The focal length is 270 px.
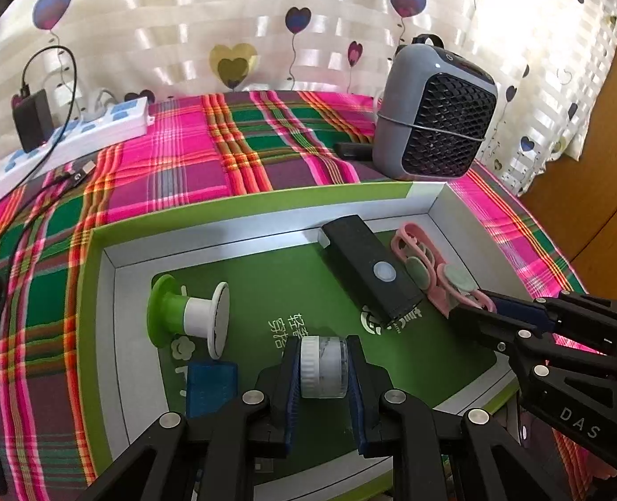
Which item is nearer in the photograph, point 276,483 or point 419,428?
point 419,428

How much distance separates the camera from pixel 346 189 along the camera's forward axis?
161 millimetres

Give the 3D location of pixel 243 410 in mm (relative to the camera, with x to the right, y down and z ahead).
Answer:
(-19, 44, 66)

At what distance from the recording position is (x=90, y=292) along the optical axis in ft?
0.32

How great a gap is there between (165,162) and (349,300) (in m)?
0.19

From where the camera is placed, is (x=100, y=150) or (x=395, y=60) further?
(x=100, y=150)

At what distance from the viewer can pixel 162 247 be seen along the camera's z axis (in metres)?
0.14

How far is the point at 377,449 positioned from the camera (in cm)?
5.8

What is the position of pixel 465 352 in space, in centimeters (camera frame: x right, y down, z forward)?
(9.5, 6.0, 13.8)

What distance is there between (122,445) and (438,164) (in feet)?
0.96

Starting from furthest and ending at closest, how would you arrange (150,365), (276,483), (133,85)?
1. (133,85)
2. (150,365)
3. (276,483)

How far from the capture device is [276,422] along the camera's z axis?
0.07 meters

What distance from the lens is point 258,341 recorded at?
0.13 meters

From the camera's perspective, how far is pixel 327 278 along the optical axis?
155 mm

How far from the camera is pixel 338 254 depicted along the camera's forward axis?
0.15m

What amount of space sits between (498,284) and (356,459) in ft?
0.48

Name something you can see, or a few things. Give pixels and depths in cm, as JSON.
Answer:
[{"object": "shallow green-rimmed white box", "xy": [99, 310], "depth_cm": 10.3}, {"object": "green-and-white spool", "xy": [190, 314], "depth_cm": 10.2}, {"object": "blue block", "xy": [211, 387], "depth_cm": 9.4}, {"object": "small white ribbed-cap jar", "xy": [323, 366], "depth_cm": 9.8}]

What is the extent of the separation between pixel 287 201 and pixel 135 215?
11.2cm
